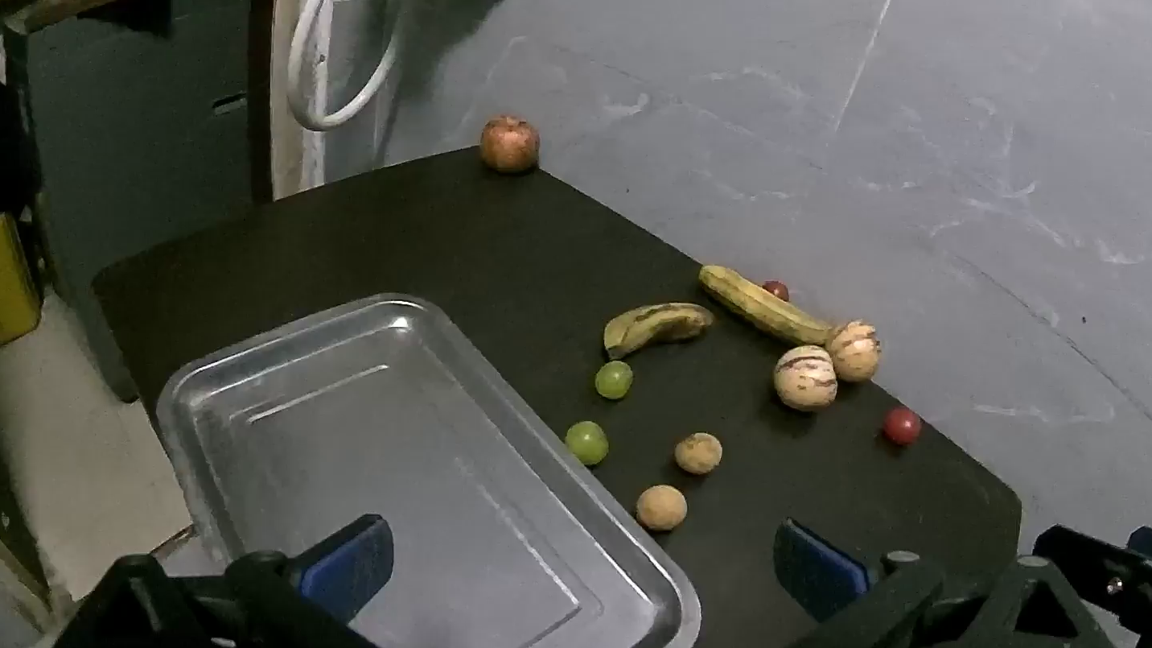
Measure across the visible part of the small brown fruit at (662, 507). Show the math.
Real span ≈ 2.9 cm
Edge pixels: (636, 507), (686, 507)
Apparent span = 686 - 636 = 50 px
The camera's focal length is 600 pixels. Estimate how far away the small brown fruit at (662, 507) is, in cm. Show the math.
Depth = focal length * real span / apparent span = 600 * 2.9 / 50 = 34.8 cm
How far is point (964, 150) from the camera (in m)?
0.380
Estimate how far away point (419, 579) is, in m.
0.288
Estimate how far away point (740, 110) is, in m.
0.489
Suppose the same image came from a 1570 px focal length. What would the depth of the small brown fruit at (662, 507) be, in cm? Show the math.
Depth = focal length * real span / apparent span = 1570 * 2.9 / 50 = 91.1 cm
